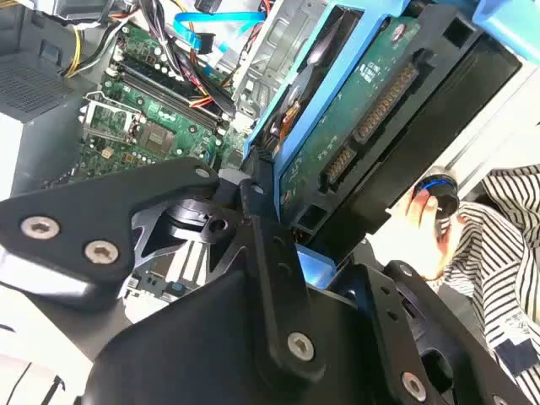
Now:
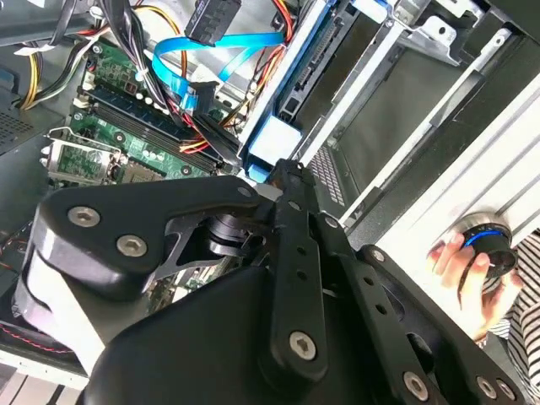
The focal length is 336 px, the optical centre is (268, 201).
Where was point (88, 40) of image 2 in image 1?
[119, 22]
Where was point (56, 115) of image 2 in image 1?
[90, 83]
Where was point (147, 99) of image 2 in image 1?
[163, 69]
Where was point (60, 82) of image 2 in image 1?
[95, 56]
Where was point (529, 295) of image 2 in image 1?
[489, 252]
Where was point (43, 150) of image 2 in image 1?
[81, 109]
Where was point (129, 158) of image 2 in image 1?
[147, 118]
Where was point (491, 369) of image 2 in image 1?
on the gripper
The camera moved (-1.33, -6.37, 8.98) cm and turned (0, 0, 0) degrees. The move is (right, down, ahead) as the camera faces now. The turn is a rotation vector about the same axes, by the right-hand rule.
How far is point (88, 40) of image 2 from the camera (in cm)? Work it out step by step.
Match in image 1: (119, 22)
Lens distortion: small
With the camera's turn undone = (119, 22) rotated by (0, 0, 0) degrees = (119, 22)
Disparity in x = 119 − 88 = 31 px
Pixels from centre = 119 − 268 = -149 px
Depth = (focal length × move right − pixels from centre × move ahead) / disparity = (336 × (-1.33) − (-149) × 8.98) / 31 = (-446.88 − (-1338.02)) / 31 = 891.14 / 31 = 28.7 cm
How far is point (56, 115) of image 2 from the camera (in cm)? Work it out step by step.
Match in image 1: (90, 83)
Lens distortion: small
With the camera's turn undone = (90, 83) rotated by (0, 0, 0) degrees = (90, 83)
Disparity in x = 90 − 56 = 34 px
Pixels from centre = 90 − 268 = -178 px
Depth = (focal length × move right − pixels from centre × move ahead) / disparity = (336 × (-1.33) − (-178) × 8.98) / 34 = (-446.88 − (-1598.44)) / 34 = 1151.56 / 34 = 33.9 cm
